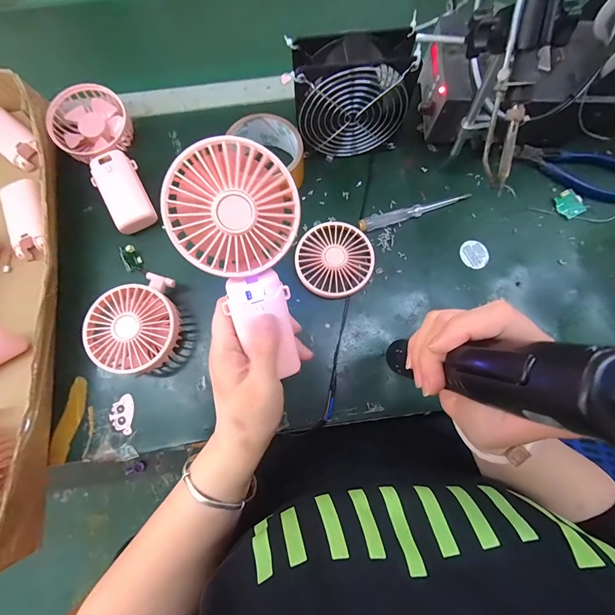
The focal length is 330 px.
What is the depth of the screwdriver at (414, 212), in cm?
39.0
